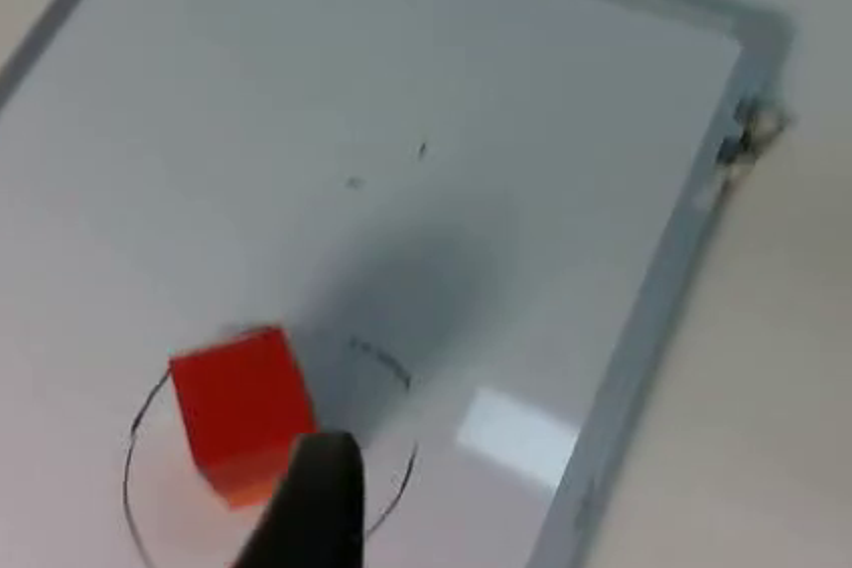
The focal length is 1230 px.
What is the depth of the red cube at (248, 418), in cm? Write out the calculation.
True size ≈ 4.9 cm
Edges: (188, 438), (309, 399)
Size in pixels = √((309 − 188)² + (438 − 399)²) = 127 px
Distance = focal length × true size ÷ size in pixels = 1230 × 4.9 ÷ 127 = 47.5 cm
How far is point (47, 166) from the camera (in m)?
0.68
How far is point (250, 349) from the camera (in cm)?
49.9
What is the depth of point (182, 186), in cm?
66.0
